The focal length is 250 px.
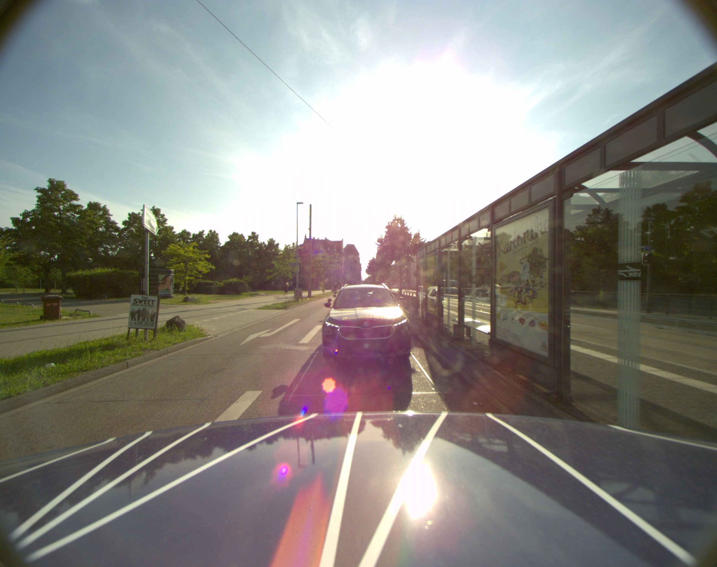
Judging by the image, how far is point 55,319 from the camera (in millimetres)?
9308

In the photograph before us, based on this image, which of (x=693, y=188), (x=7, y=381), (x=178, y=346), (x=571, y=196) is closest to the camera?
(x=571, y=196)

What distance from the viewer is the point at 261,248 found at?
2195 inches

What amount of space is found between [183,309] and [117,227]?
3726 cm

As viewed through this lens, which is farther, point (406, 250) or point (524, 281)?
point (406, 250)

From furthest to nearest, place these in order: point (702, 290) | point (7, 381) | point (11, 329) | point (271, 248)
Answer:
point (271, 248) → point (702, 290) → point (11, 329) → point (7, 381)

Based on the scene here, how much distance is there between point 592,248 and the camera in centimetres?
3792

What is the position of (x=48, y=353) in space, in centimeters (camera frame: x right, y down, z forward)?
(-718, 154, 581)

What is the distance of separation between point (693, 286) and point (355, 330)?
29.4 m

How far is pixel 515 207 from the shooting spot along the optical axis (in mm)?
3393

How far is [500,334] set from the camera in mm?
3750

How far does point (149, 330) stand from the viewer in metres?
6.43

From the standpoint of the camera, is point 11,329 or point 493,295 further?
point 11,329

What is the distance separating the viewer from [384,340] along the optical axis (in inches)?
173

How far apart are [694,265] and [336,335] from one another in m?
28.9

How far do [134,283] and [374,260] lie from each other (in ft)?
85.0

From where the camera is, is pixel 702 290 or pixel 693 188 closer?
pixel 693 188

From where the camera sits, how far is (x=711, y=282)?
60.6 feet

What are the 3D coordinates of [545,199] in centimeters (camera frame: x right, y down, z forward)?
(207, -97, 281)

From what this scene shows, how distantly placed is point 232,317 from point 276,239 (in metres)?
53.1

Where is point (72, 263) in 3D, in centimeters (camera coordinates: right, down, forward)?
(-3494, -271, 3064)

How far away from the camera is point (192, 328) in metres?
8.53

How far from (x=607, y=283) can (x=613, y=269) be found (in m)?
1.22
